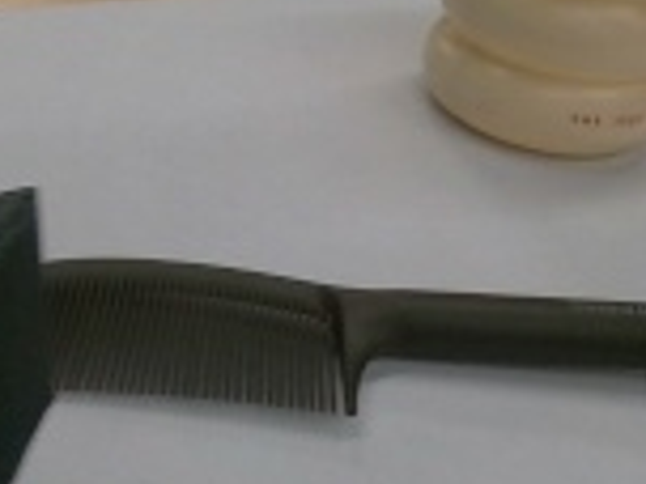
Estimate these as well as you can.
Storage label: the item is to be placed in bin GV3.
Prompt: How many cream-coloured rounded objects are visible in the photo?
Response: There is one cream-coloured rounded object.

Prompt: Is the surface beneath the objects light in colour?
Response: Yes, the surface is light in colour.

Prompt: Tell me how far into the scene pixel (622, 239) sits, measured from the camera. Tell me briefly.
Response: It's roughly 33.1 cm from the lens.

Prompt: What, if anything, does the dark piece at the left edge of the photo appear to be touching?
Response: It appears to be touching or overlapping the toothed end of a dark comb.

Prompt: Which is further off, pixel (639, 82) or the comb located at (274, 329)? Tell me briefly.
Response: Probably pixel (639, 82).

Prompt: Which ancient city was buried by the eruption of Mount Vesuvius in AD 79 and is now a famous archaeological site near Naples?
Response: Pompeii

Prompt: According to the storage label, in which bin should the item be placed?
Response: Bin GV3

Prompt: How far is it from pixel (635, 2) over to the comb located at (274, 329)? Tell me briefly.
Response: I'd say 18.6 cm.

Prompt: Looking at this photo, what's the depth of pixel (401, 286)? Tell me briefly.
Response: I'd estimate 29.0 cm.

